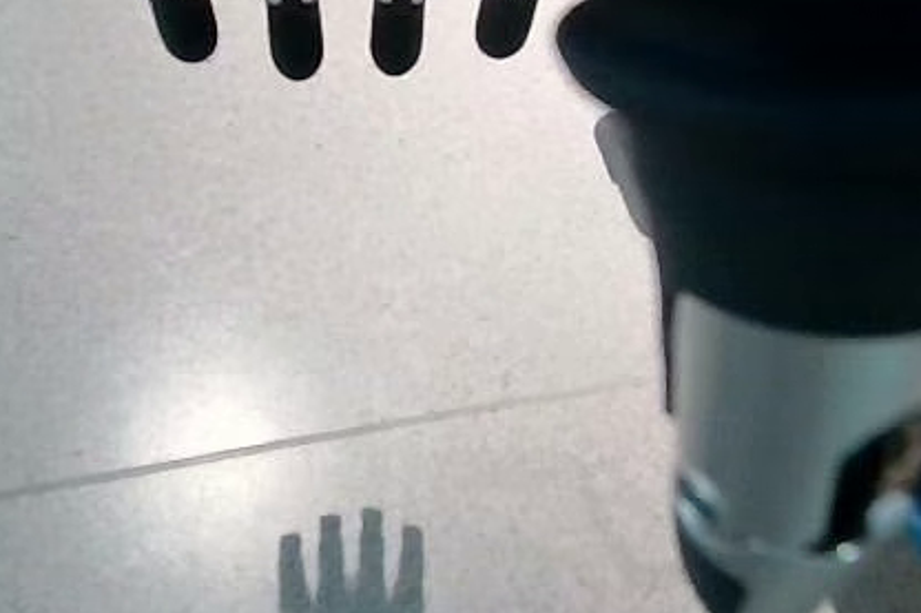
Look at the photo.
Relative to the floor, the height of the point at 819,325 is 344 millimeters.
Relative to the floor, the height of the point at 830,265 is 354 millimeters.
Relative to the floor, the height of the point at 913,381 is 337 millimeters.
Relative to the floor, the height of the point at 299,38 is 312 millimeters.
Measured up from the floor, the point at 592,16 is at 374 millimeters.
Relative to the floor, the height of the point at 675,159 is 361 millimeters.
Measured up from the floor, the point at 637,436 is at 0 millimeters.
